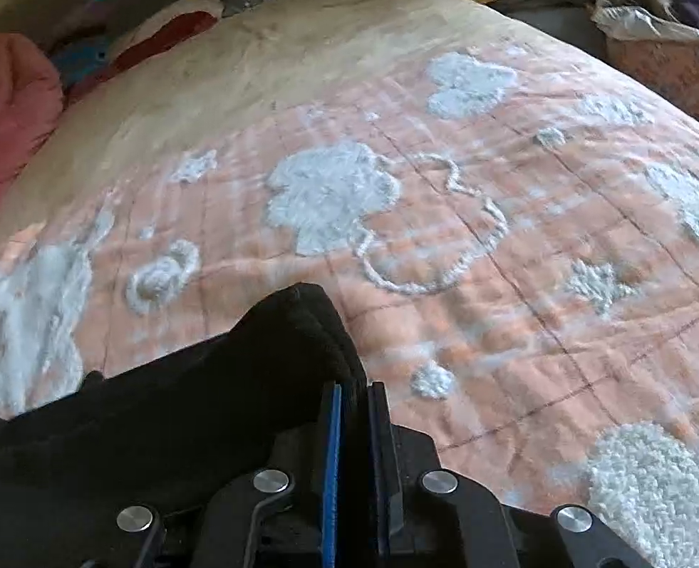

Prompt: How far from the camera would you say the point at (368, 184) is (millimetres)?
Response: 294 mm

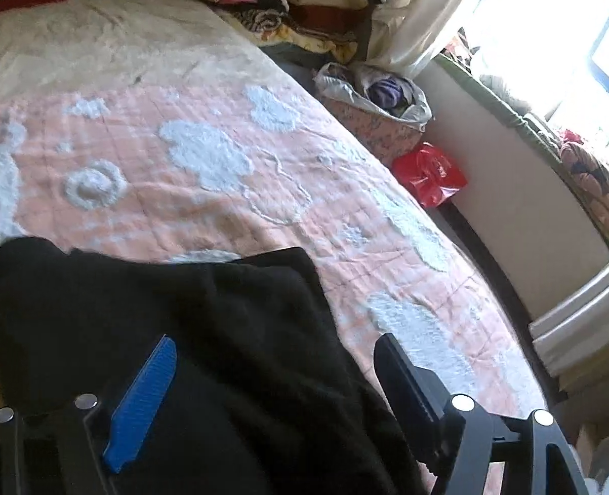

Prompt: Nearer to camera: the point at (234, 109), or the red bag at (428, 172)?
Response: the point at (234, 109)

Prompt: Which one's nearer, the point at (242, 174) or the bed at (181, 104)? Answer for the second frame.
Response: the point at (242, 174)

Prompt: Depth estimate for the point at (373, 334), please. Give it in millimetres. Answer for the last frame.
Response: 259 mm

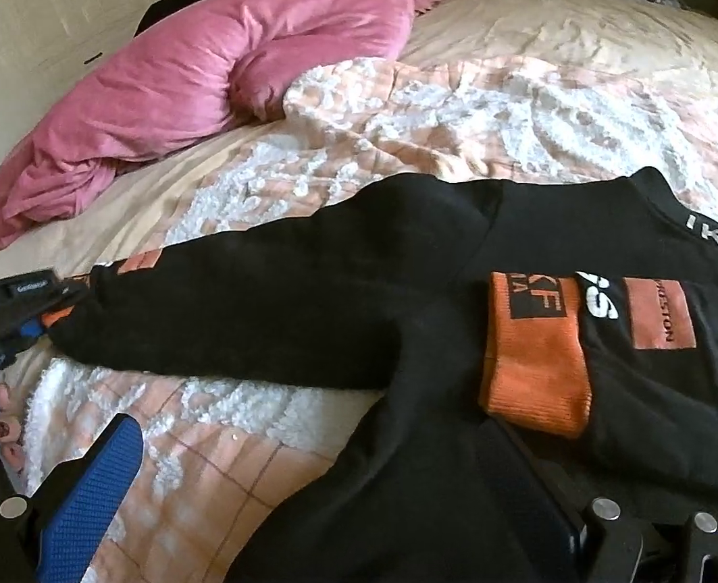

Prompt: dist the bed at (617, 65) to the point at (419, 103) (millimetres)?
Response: 383 mm

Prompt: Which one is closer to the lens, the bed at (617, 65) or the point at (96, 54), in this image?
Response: the bed at (617, 65)

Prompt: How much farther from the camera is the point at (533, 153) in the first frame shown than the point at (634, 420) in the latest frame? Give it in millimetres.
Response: 124 mm

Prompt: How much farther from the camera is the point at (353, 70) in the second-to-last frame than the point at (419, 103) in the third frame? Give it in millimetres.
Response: 867 mm

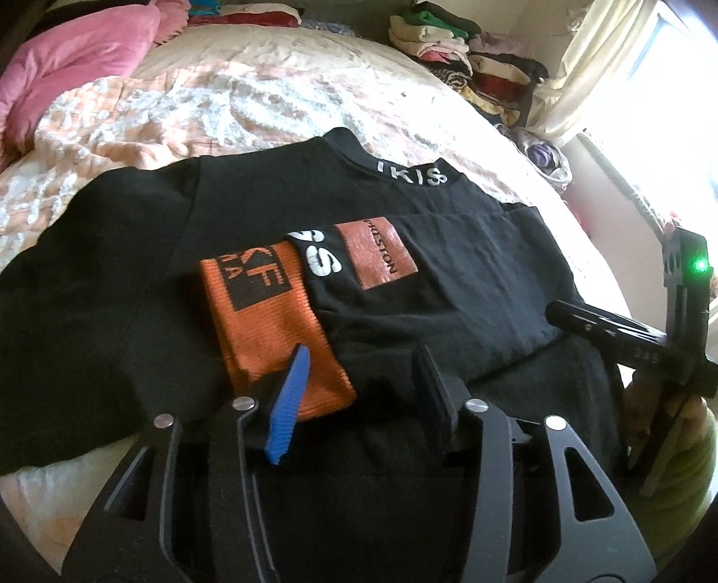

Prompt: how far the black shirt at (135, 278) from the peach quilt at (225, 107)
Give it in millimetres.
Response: 245 mm

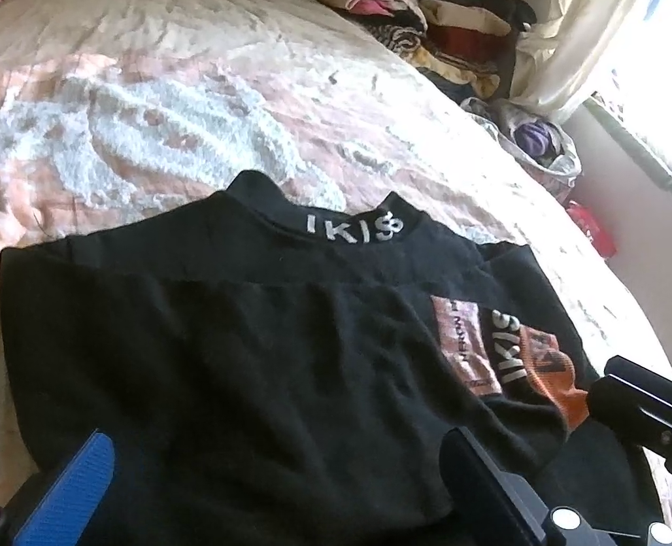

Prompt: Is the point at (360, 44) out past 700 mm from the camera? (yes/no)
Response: yes

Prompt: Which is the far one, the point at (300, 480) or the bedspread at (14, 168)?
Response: the bedspread at (14, 168)

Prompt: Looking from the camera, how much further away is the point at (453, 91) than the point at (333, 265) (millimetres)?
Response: 1260 mm

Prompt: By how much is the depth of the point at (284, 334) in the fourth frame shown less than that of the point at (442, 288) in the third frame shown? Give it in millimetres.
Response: 105 mm

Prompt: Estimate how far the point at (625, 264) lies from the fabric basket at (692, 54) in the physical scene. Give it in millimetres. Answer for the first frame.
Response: 1068 mm

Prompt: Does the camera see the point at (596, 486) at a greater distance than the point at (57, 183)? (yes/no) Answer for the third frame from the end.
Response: no

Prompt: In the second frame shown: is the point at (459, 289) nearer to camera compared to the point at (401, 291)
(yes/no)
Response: no

